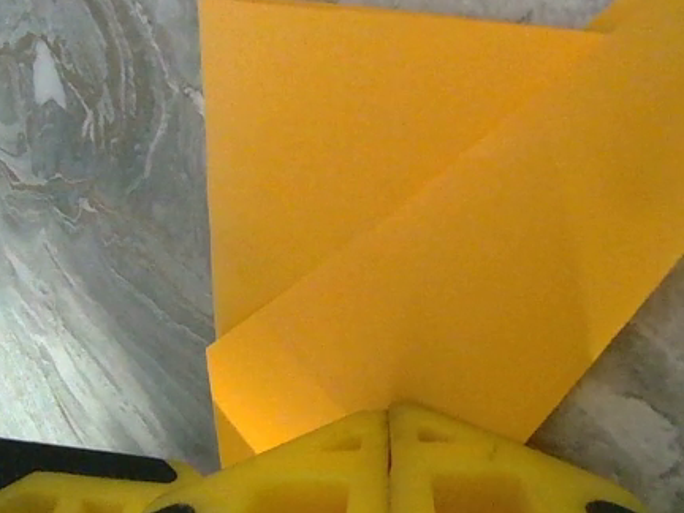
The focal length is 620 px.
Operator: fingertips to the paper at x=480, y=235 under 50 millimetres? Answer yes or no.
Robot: yes
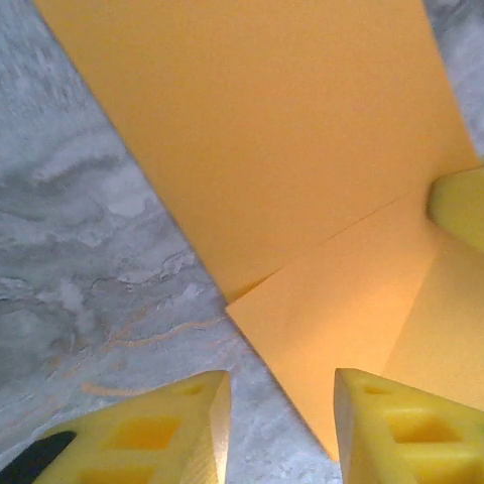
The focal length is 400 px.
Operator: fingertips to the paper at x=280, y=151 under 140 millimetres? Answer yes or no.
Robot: yes
